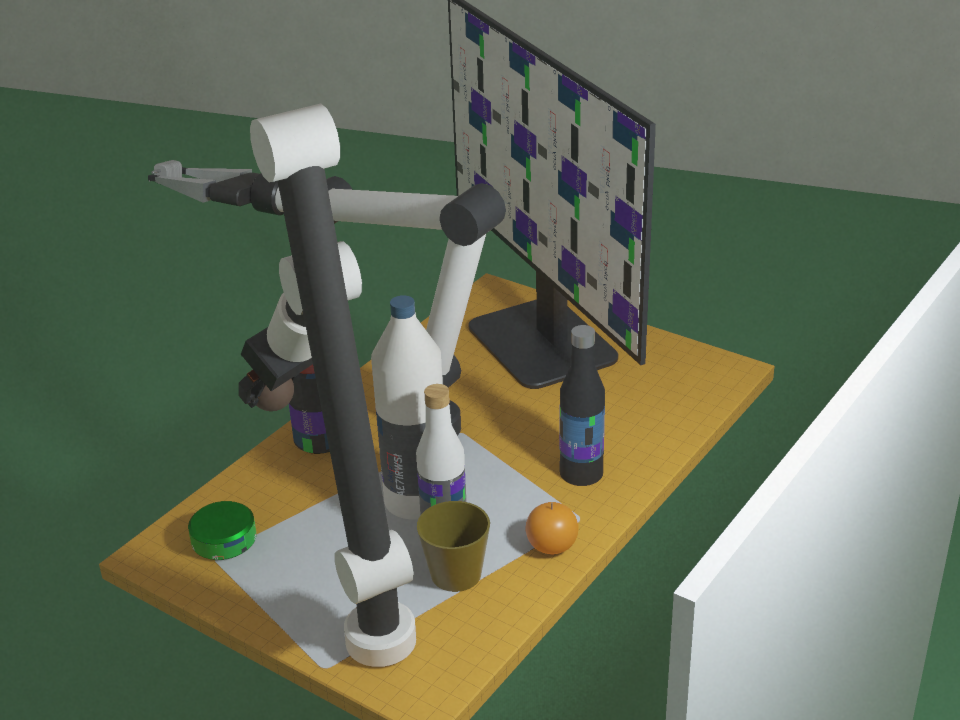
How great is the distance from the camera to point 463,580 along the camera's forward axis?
1.69m

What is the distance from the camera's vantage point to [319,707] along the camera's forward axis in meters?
2.38

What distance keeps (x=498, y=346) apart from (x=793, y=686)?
800 millimetres

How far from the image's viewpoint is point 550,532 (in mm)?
1716

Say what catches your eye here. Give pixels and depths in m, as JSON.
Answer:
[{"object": "can", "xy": [222, 530], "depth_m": 1.759}, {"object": "cup", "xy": [454, 532], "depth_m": 1.735}]

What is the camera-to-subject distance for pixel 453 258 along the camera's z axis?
1.76m

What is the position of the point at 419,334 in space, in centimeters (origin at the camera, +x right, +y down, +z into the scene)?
(-7.5, -3.2, 169.4)

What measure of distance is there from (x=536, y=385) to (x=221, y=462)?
3.717 ft

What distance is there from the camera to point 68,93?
4.72m

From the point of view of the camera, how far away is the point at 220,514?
1786 millimetres

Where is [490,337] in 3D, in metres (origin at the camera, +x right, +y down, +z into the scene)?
(0.017, -0.036, 2.169)

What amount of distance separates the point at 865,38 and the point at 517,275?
1145mm

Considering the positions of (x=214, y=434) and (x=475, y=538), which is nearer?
(x=475, y=538)

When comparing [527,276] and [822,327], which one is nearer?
[822,327]

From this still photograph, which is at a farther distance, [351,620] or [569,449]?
[569,449]

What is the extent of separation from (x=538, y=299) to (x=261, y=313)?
148.3cm

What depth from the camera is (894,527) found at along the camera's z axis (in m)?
1.71

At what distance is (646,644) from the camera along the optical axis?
2482 mm
